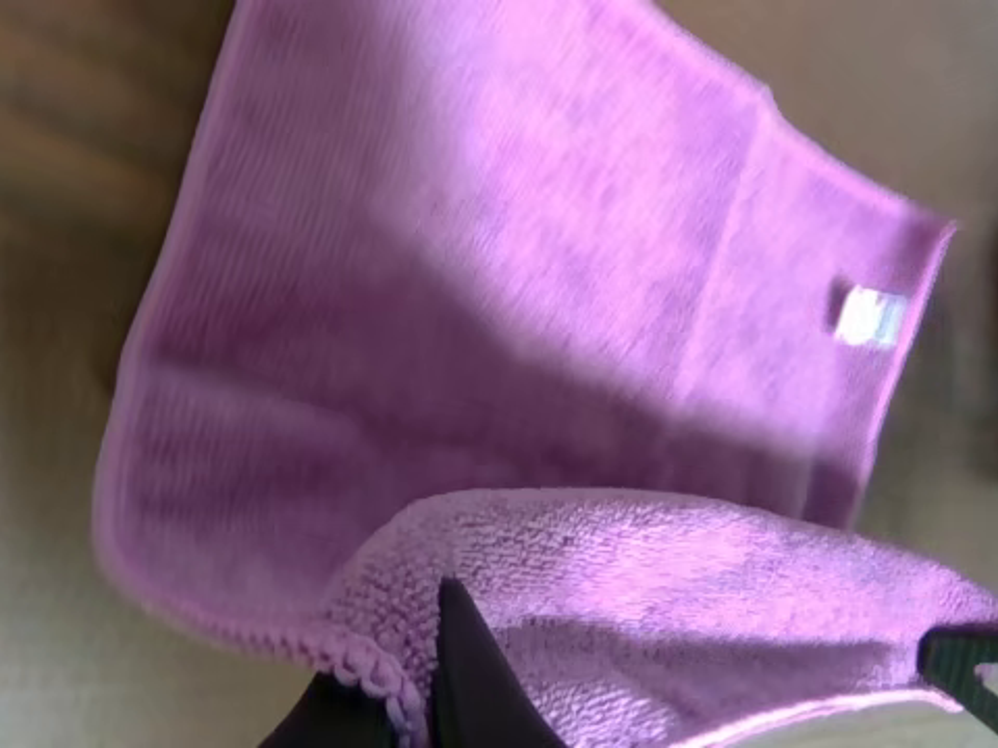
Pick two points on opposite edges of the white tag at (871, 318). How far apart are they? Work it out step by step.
Actual size ~ 2.6 cm
Endpoints: (864, 346), (878, 292)
Size in the image = sqrt((878 - 864)**2 + (346 - 292)**2) = 56 px
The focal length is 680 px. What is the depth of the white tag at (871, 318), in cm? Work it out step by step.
Distance = focal length * actual size / size in the image = 680 * 2.6 / 56 = 31.6 cm
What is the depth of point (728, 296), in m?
0.25
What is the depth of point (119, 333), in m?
0.14
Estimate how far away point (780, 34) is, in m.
0.27
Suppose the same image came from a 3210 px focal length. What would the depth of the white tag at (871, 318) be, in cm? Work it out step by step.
Distance = focal length * actual size / size in the image = 3210 * 2.6 / 56 = 149.0 cm
